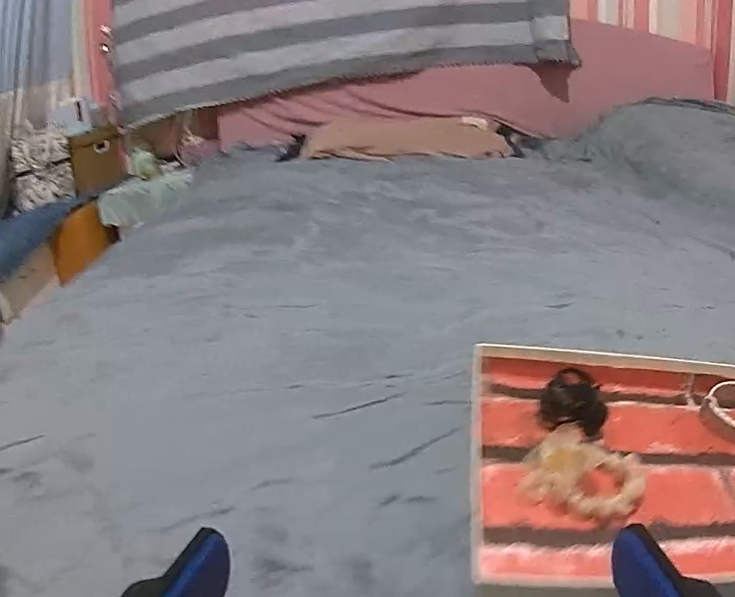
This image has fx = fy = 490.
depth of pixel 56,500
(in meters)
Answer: Approx. 0.313 meters
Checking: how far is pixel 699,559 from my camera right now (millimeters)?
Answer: Approx. 228 millimeters
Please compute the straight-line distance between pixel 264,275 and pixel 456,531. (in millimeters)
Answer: Approx. 485 millimeters
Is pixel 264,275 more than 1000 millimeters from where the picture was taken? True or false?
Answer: False
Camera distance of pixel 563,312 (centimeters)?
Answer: Approx. 53.9 centimeters
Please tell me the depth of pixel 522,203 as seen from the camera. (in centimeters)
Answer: Approx. 96.7 centimeters
